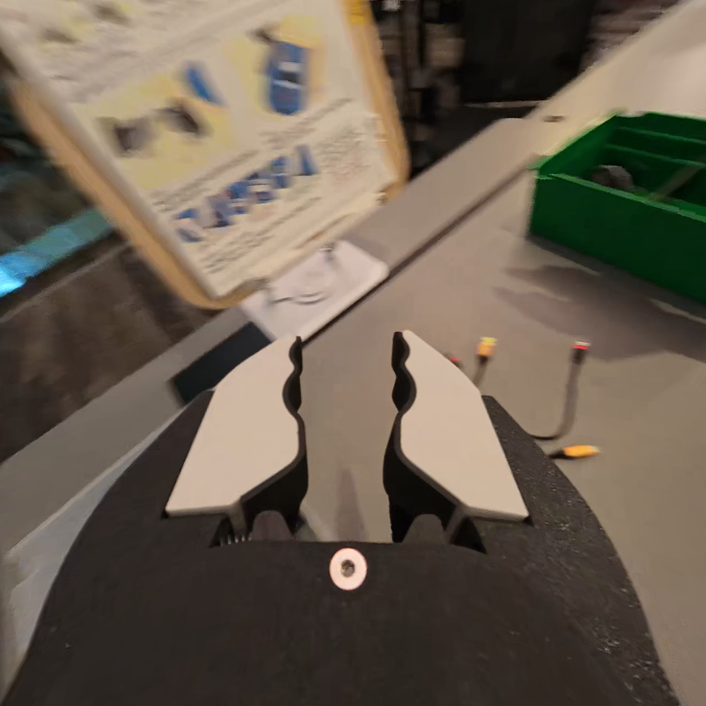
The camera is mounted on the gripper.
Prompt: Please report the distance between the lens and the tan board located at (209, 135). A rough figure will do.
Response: Around 290 mm

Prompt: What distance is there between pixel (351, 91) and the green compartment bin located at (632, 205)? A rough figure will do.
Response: Around 357 mm

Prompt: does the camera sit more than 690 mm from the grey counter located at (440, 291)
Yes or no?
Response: No

